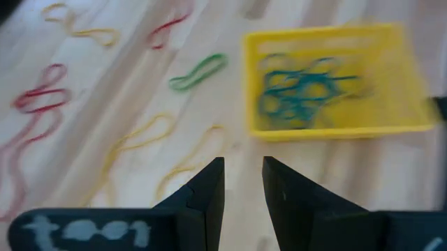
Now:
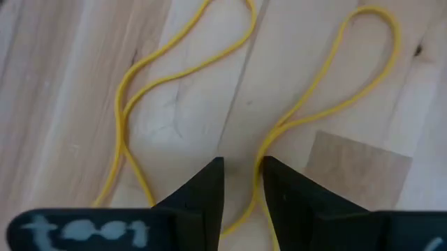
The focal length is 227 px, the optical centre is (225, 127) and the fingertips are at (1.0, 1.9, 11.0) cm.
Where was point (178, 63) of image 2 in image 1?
[138, 139]
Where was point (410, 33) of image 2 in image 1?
[232, 138]
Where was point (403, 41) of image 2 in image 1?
[228, 141]
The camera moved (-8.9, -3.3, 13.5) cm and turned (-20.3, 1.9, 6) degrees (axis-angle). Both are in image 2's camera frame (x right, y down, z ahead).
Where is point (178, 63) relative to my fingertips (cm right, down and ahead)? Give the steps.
Match in image 1: (138, 139)
Lens distortion: small
Corrected for the turn = (138, 139) rotated by (20.3, -1.9, -6) degrees = (123, 66)
Parallax in x = 123 − 178 = -55 px
Pixels from centre = 123 − 225 = -102 px
Depth = (focal length × move right − pixels from centre × move ahead) / parallax = (227 × (-8.9) − (-102) × 13.5) / (-55) = (-2020.3 − (-1377)) / (-55) = -643.3 / (-55) = 11.7 cm
Right of the camera = (x − centre x) × depth / focal length = (178 − 225) × 11.7 / 227 = -2.4 cm
Down from the camera = (y − centre y) × depth / focal length = (63 − 127) × 11.7 / 227 = -3.3 cm
Offset = (right, down, depth) − fingertips = (-2.4, -3.3, 11.7) − (1.0, 1.9, 11.0) = (-3.4, -5.2, 0.7) cm
Between the fingers? no
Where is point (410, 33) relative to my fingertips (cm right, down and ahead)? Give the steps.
Match in image 1: (232, 138)
Lens distortion: small
Corrected for the turn = (232, 138) rotated by (20.3, -1.9, -6) degrees = (221, 55)
Parallax in x = 221 − 410 = -189 px
Pixels from centre = 221 − 225 = -4 px
Depth = (focal length × move right − pixels from centre × move ahead) / parallax = (227 × (-8.9) − (-4) × 13.5) / (-189) = (-2020.3 − (-54)) / (-189) = -1966.3 / (-189) = 10.4 cm
Right of the camera ≈ 8.6 cm
Down from the camera ≈ -4.4 cm
Offset = (right, down, depth) − fingertips = (8.6, -4.4, 10.4) − (1.0, 1.9, 11.0) = (7.6, -6.3, -0.6) cm
Between the fingers? no
